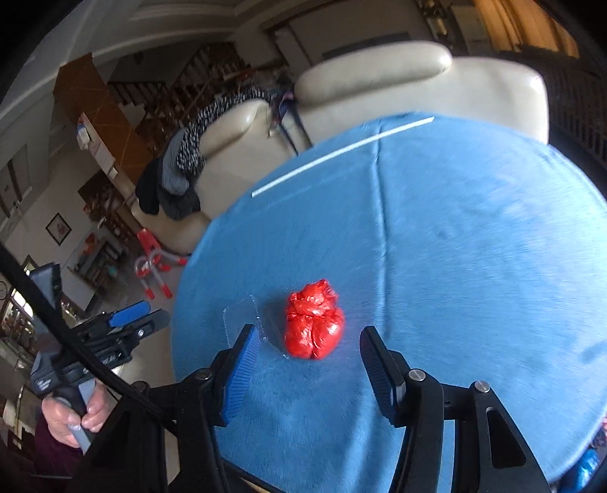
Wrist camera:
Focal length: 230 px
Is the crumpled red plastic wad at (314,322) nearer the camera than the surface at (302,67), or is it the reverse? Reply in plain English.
That's the crumpled red plastic wad at (314,322).
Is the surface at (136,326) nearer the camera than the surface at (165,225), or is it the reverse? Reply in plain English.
That's the surface at (136,326).
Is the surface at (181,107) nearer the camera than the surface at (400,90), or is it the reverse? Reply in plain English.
That's the surface at (400,90).
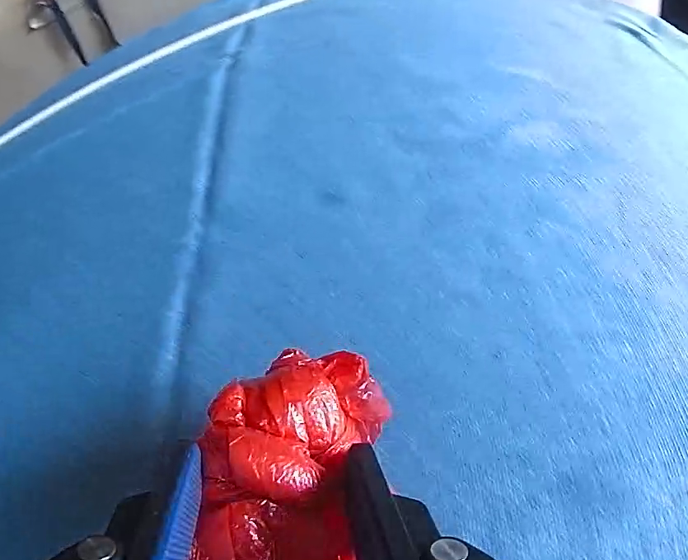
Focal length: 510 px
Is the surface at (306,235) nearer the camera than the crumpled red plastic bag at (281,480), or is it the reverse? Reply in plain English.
That's the crumpled red plastic bag at (281,480).
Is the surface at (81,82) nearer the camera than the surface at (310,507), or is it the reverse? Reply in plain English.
That's the surface at (310,507).
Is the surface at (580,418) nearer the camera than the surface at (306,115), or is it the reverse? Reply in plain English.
That's the surface at (580,418).
